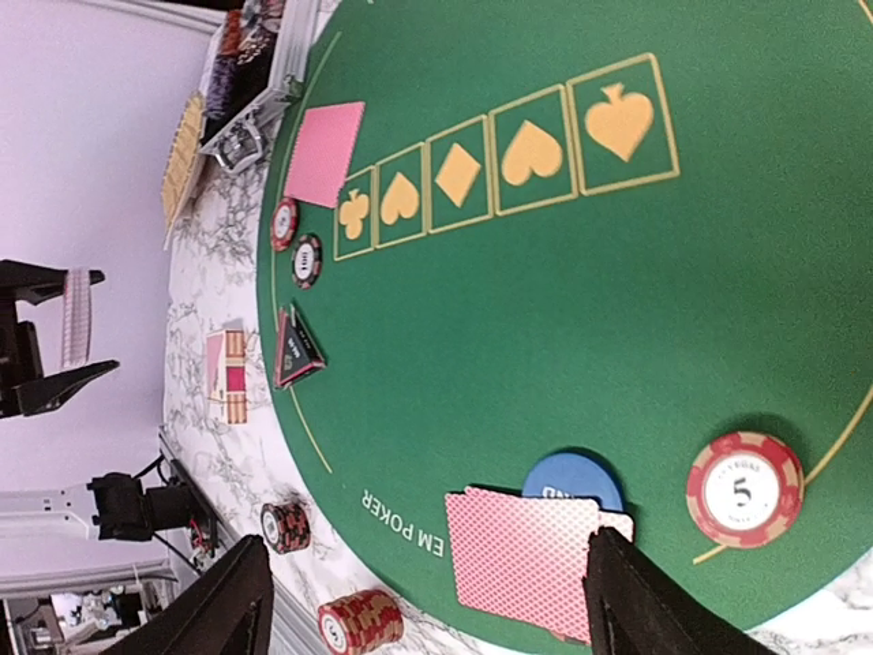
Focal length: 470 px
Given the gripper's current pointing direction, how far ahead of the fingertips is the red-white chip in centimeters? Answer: 2.5 centimeters or so.
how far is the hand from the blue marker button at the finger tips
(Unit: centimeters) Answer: Distance is 10.4 centimeters.
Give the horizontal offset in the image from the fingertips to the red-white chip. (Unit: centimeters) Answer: For the red-white chip: 10.4 centimeters right.
